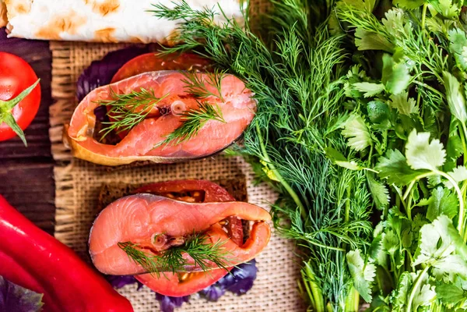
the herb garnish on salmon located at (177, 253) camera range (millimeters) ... 455
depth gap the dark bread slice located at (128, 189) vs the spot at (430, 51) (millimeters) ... 65
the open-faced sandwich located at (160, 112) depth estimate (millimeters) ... 466
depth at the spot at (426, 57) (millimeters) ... 440
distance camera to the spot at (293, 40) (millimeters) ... 449
